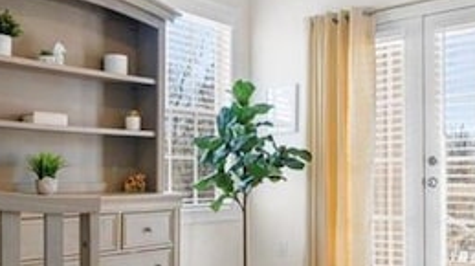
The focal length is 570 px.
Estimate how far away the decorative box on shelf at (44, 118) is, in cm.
343.4
